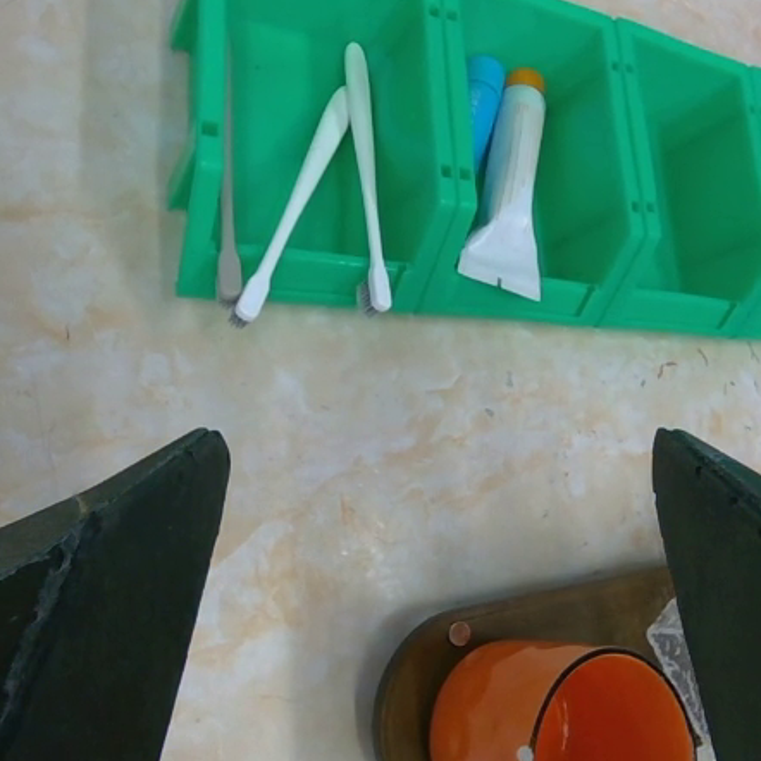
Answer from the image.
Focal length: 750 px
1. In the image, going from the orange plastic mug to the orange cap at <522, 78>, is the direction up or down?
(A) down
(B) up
(B) up
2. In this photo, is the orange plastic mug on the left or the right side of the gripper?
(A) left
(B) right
(B) right
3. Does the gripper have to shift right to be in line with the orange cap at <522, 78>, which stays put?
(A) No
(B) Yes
(B) Yes
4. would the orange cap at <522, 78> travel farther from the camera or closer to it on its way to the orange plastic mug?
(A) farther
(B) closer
(B) closer
